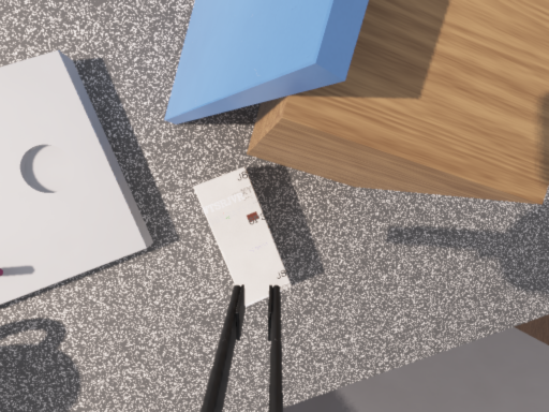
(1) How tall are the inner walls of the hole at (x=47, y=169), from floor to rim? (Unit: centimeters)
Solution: 0.5
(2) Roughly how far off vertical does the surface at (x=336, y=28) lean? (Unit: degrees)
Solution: 69
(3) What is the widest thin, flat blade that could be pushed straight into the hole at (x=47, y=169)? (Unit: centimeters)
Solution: 3.5
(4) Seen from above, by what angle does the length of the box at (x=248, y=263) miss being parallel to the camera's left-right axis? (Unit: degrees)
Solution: 69
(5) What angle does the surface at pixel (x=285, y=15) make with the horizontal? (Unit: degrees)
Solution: 69
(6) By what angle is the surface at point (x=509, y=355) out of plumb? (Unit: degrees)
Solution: 0
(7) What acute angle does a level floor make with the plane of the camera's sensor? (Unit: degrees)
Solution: 11
